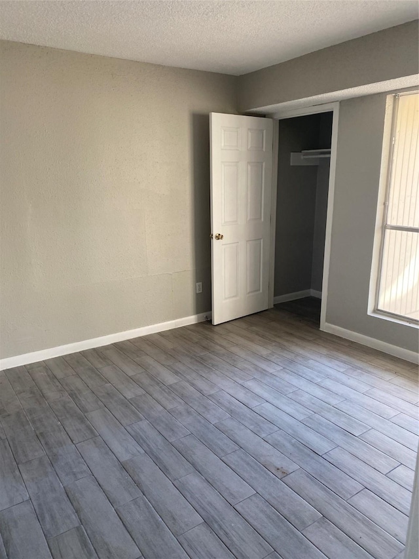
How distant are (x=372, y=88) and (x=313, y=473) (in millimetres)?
2786

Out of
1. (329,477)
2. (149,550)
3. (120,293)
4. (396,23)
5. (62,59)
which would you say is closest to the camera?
(149,550)

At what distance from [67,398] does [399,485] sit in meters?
2.19

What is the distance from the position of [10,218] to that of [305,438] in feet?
8.85

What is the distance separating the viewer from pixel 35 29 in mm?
2805

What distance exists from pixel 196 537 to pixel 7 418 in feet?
5.22

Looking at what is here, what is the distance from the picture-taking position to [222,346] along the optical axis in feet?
12.6

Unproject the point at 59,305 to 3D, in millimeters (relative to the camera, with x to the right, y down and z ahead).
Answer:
(-1308, 222, 3576)

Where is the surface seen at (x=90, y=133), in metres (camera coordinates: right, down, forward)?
(-1.01, -1.24, 3.50)

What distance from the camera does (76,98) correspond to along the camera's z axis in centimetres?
339

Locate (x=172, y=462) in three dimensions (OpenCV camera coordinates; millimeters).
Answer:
(-207, 1024, 2295)

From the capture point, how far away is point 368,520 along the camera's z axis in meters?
1.90

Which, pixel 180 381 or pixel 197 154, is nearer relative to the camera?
pixel 180 381

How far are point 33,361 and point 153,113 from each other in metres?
2.46

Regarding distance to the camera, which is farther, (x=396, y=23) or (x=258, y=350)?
(x=258, y=350)

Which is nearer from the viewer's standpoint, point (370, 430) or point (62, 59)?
point (370, 430)

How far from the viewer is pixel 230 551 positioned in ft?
5.74

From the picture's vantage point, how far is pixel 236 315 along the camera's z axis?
4.54m

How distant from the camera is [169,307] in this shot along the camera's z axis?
14.0 ft

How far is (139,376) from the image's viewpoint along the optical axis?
3295mm

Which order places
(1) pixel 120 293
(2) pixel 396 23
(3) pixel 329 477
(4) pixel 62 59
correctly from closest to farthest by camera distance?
(3) pixel 329 477, (2) pixel 396 23, (4) pixel 62 59, (1) pixel 120 293

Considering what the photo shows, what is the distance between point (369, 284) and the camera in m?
3.68

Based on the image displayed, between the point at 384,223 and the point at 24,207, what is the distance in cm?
302
